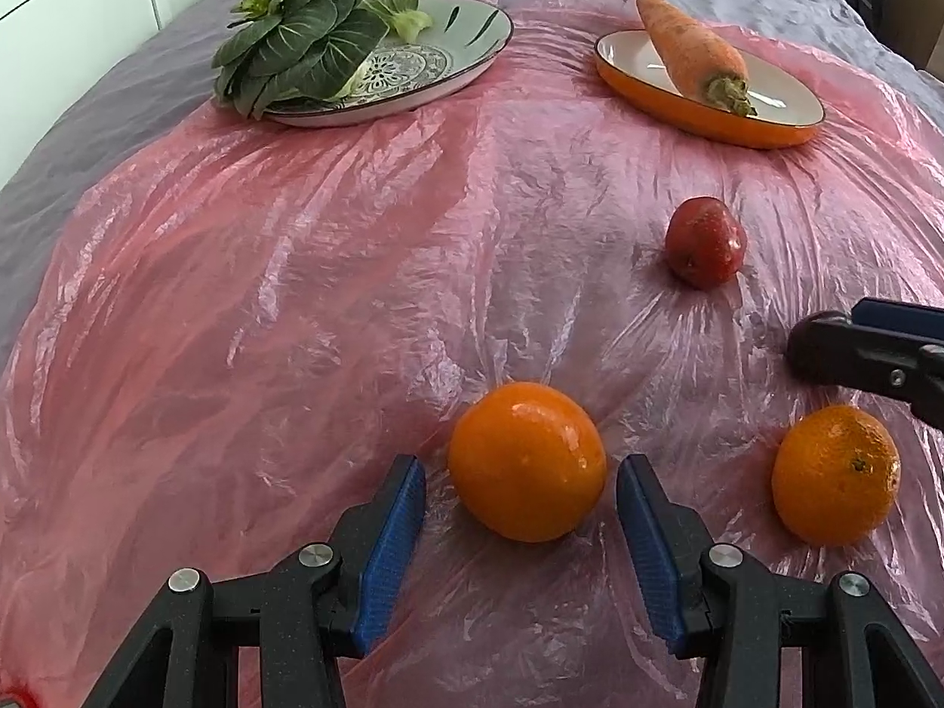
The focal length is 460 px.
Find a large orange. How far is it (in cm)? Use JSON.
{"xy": [524, 451], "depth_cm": 10.4}
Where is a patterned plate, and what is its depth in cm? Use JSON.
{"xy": [403, 77], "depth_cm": 26.8}
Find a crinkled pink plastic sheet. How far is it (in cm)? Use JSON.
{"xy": [265, 312], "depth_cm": 13.6}
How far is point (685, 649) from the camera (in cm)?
6.3
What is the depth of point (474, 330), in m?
0.143
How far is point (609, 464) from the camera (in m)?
0.127
